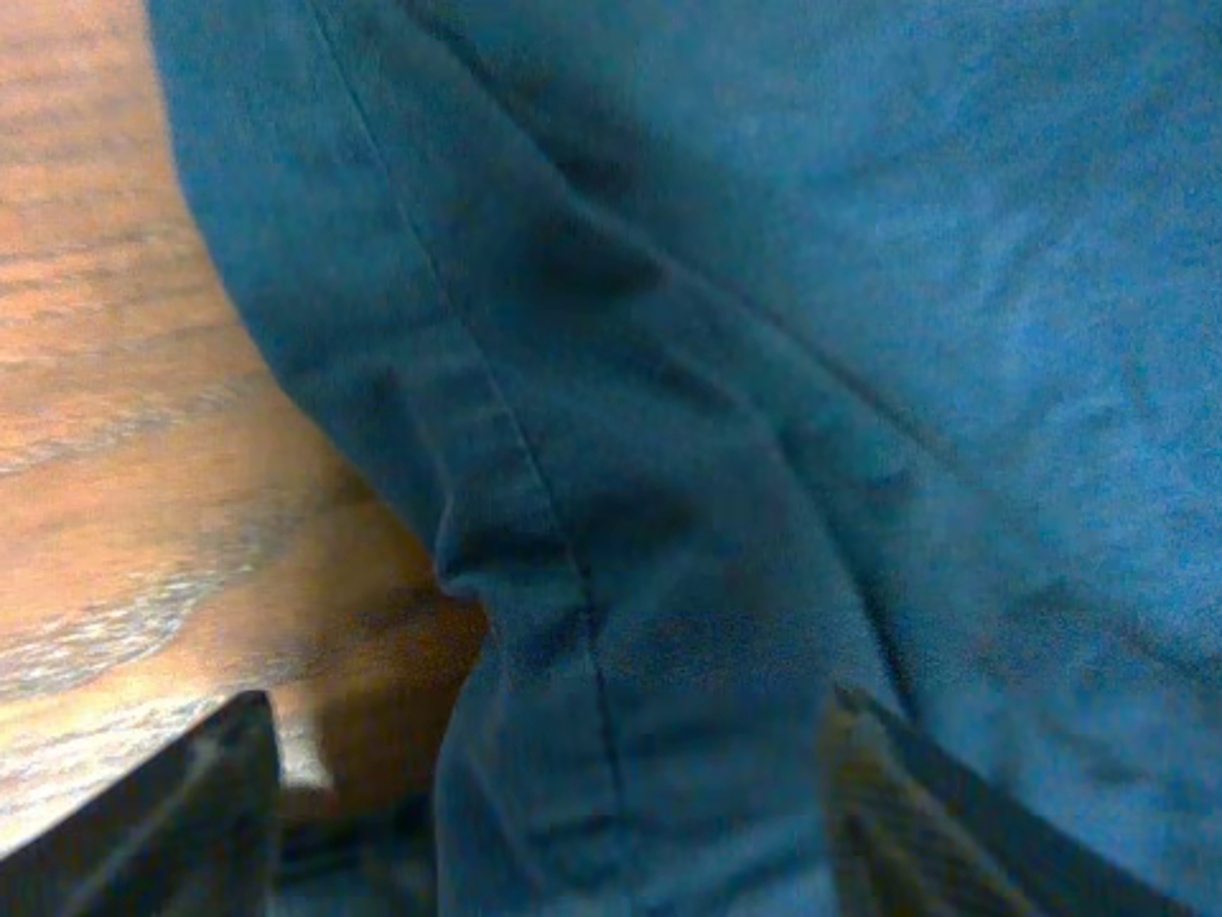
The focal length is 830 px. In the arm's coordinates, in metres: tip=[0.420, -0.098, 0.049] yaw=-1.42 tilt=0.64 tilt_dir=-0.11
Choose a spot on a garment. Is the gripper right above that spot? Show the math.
Garment: at (808, 317)
Going straight down, the gripper lands at: (488, 710)
Error right in the image ≈ 0.066 m
Error up in the image ≈ 0.078 m
Image right, in the arm's axes = (cos(yaw), sin(yaw)) = (cos(-1.42), sin(-1.42)) = (0.150, -0.989)
Image up, in the arm's axes = (-sin(yaw), cos(yaw)) = (0.989, 0.150)
Move = error right * image right + error up * image up = 0.066 * (0.150, -0.989) + 0.078 * (0.989, 0.150) = (0.087, -0.054) m
Goal = tip + move = (0.420, -0.098) + (0.087, -0.054) = (0.507, -0.152) m
Distance to move = sqrt(0.087^2 + (-0.054)^2) = 0.102 m
Lined up (within 0.02 m)? 0.102 >= 0.02, so no
